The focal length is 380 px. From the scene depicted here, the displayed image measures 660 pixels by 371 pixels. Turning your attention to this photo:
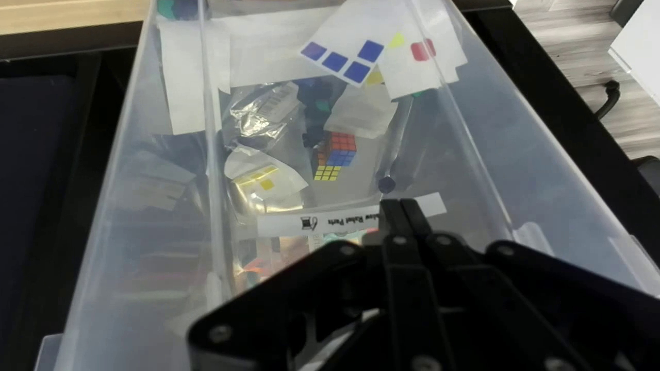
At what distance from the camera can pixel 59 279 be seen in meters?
0.21

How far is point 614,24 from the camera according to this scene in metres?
1.62

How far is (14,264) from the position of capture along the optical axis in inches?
8.91

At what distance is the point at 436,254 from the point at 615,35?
209.9cm

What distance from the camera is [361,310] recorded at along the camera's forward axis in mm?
126

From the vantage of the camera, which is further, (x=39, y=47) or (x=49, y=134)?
(x=39, y=47)

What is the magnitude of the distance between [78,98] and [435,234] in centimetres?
28.7

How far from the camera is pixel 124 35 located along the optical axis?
0.32 metres

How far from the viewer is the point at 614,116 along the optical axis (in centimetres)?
214.5

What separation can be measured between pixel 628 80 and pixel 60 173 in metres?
2.44

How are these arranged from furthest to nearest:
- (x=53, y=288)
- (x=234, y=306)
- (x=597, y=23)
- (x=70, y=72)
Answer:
(x=597, y=23) → (x=70, y=72) → (x=53, y=288) → (x=234, y=306)

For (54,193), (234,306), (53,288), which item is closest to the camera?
(234,306)

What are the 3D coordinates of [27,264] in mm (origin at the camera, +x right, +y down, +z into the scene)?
(-174, 44, 217)

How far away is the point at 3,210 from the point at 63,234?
0.06m

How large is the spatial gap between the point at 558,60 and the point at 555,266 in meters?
1.98

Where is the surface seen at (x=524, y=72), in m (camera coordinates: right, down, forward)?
(0.154, -0.092, 0.303)

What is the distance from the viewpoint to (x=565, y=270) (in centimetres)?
11.1

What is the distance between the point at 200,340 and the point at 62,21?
0.36 metres

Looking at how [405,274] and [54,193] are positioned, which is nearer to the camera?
[405,274]

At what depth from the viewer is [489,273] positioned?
4.01 inches

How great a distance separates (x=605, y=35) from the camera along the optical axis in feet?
5.46

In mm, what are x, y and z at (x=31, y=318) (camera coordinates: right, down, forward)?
(-159, 70, 201)
